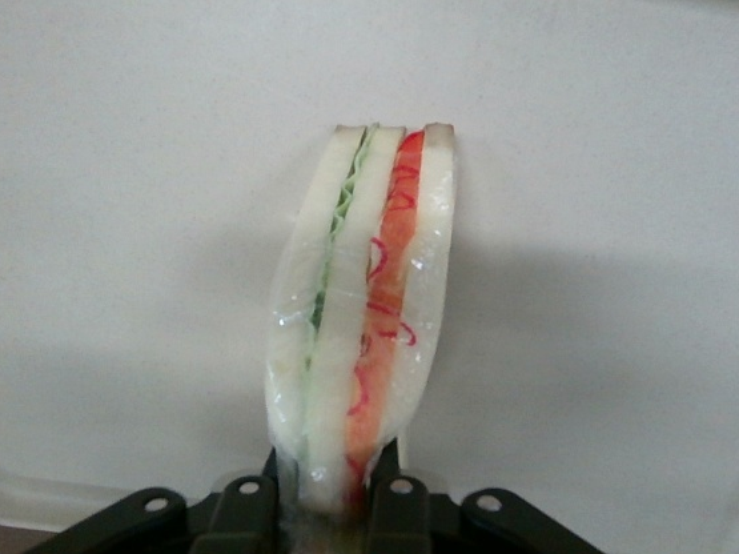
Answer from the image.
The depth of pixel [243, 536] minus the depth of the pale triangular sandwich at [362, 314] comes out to -43mm.
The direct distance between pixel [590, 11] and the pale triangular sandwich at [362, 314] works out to 145mm.
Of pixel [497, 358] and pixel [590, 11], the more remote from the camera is pixel [497, 358].
